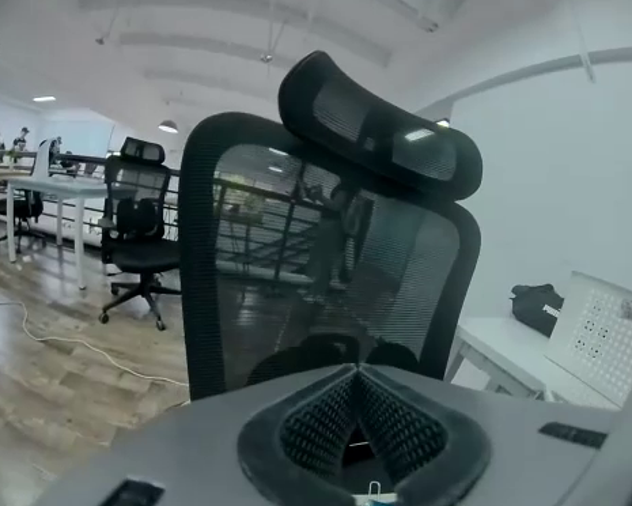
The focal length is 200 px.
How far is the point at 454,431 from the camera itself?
0.040 metres

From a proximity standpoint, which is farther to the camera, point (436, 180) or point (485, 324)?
point (485, 324)

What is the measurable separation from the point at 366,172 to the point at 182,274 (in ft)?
0.923

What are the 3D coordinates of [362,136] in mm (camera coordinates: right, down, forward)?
(66, -181, 290)

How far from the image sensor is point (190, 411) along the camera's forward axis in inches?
2.36

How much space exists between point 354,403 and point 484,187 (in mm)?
1297

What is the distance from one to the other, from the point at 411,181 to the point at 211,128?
0.975ft

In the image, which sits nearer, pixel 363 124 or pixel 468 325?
pixel 363 124

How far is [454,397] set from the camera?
5.5 cm

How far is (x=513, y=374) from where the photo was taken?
235mm

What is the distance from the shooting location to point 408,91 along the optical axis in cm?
175.8

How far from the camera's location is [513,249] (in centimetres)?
69.1

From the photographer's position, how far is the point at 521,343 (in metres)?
0.325

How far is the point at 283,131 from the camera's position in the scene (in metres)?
0.256

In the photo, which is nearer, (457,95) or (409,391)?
(409,391)

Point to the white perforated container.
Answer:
[631, 333]

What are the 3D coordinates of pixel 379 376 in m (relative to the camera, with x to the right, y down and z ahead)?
(0.029, 0.061, 0.087)

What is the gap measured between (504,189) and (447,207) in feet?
2.839
